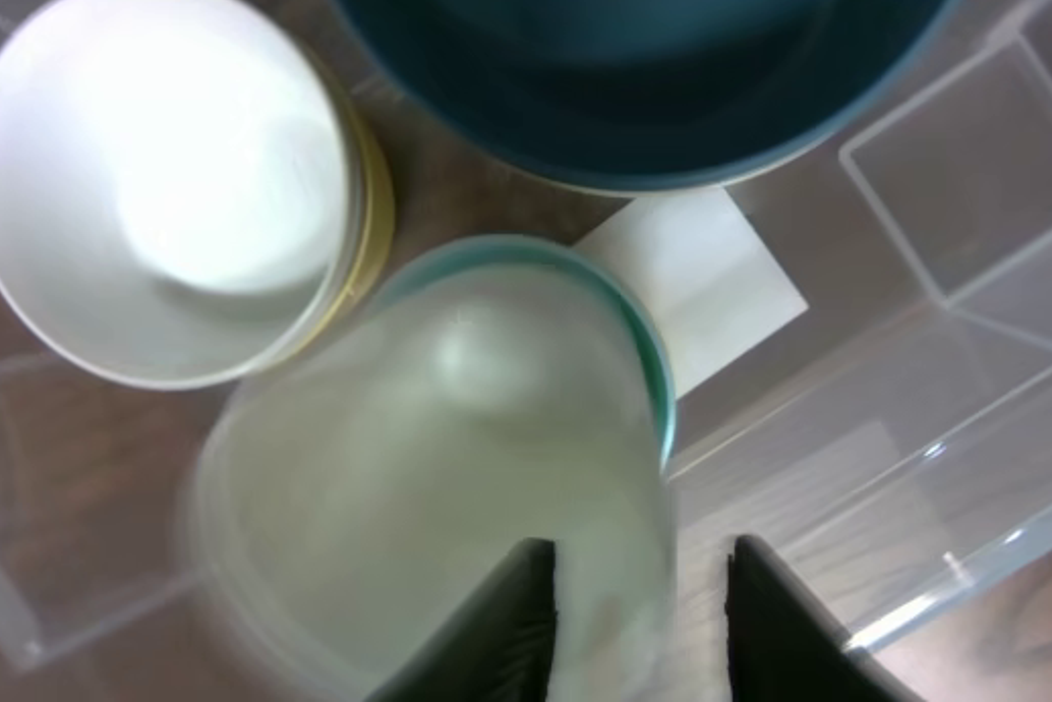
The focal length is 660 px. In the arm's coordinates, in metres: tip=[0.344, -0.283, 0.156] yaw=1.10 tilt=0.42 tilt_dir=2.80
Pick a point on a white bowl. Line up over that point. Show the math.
White bowl: at (165, 192)
Spot straight below the gripper: (647, 405)
Offset right in the picture ≈ -0.175 m
Offset up in the picture ≈ 0.080 m
Picture right, in the arm's axes = (cos(yaw), sin(yaw)) = (cos(1.10), sin(1.10)) = (0.454, 0.891)
Picture up, in the arm's axes = (-sin(yaw), cos(yaw)) = (-0.891, 0.454)
Move = offset right × picture right + offset up × picture up = -0.175 × (0.454, 0.891) + 0.080 × (-0.891, 0.454) = (-0.151, -0.120) m
Goal = tip + move = (0.344, -0.283) + (-0.151, -0.120) = (0.193, -0.403) m
Distance to move = √((-0.151)² + (-0.120)²) = 0.193 m
Lined up to begin with (within 0.02 m)? 0.193 ≥ 0.02, so no
